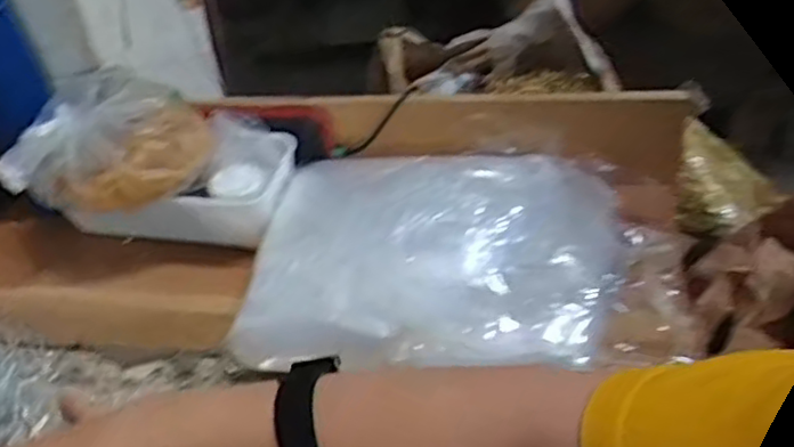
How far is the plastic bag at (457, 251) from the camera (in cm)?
56.5
